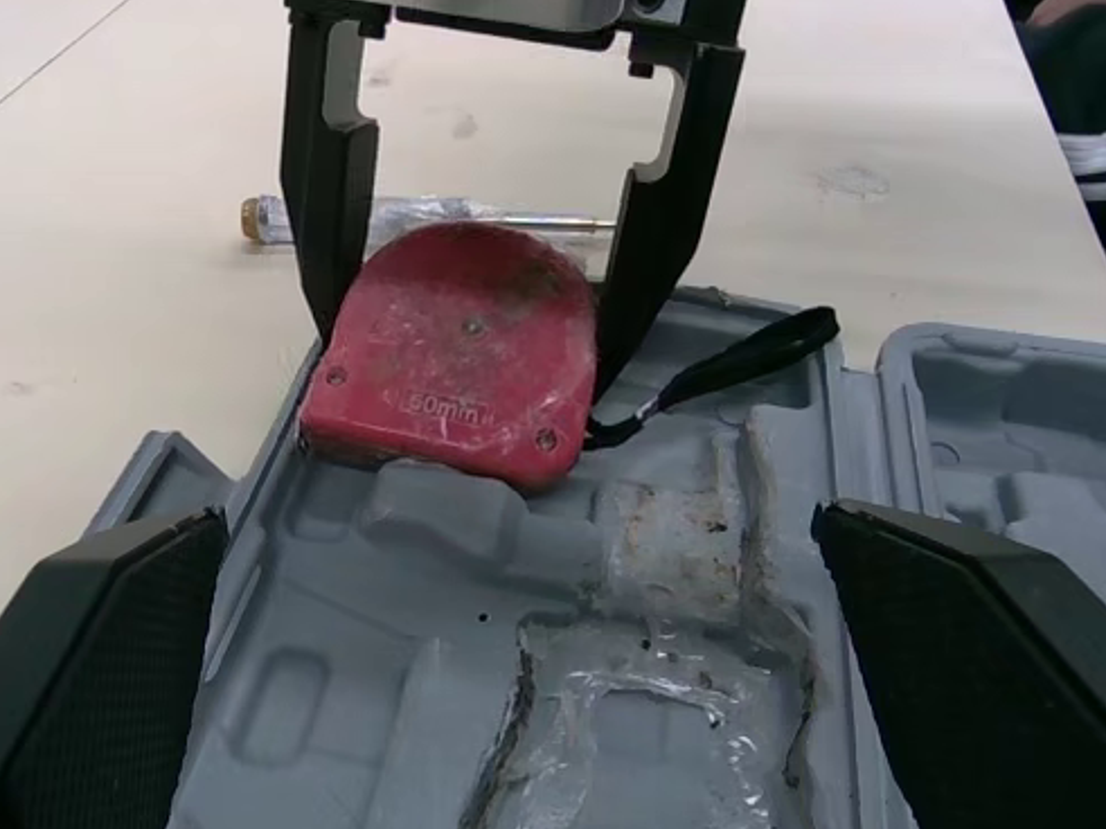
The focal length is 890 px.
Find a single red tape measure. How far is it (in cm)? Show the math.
Location: (458, 354)
Opposite edges: (334, 324), (595, 372)
Size in pixels = √((595 − 334)² + (372 − 324)²) = 265 px
Real size ≈ 5.6 cm
Distance from the camera = focal length × real size / size in pixels = 890 × 5.6 / 265 = 18.8 cm
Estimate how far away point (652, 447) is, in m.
0.20
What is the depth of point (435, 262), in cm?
19.4
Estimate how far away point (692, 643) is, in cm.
16.8
